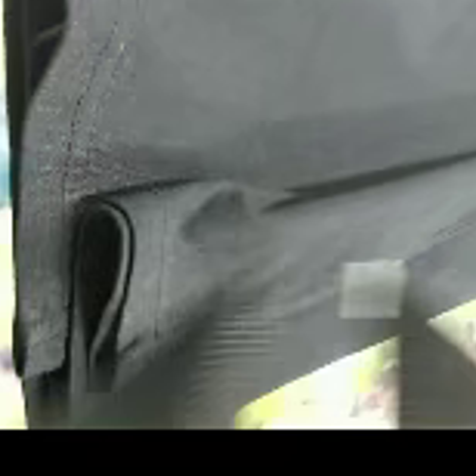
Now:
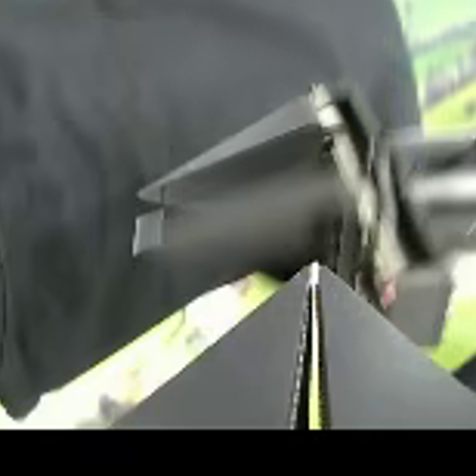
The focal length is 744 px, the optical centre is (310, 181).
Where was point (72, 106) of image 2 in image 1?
[339, 158]
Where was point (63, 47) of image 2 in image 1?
[358, 82]
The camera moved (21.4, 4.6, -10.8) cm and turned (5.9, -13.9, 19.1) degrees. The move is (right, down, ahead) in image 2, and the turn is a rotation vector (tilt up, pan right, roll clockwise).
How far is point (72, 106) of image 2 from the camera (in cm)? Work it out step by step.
In image 1: (339, 158)
Lens distortion: small
With the camera's turn undone = (339, 158) rotated by (-5.9, 13.9, -19.1) degrees = (525, 195)
Parallax in x = 525 − 72 = 453 px
Pixels from centre = 525 − 310 = 215 px
Depth = (focal length × move right − pixels from centre × move ahead) ÷ parallax = (744 × 21.4 − 215 × (-10.8)) ÷ 453 = (15921.6 − (-2322)) ÷ 453 = 18243.6 ÷ 453 = 40.3 cm
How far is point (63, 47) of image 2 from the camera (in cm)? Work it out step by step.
In image 1: (358, 82)
Lens distortion: small
With the camera's turn undone = (358, 82) rotated by (-5.9, 13.9, -19.1) degrees = (517, 115)
Parallax in x = 517 − 63 = 454 px
Pixels from centre = 517 − 310 = 207 px
Depth = (focal length × move right − pixels from centre × move ahead) ÷ parallax = (744 × 21.4 − 207 × (-10.8)) ÷ 454 = (15921.6 − (-2235.6)) ÷ 454 = 18157.2 ÷ 454 = 40.0 cm
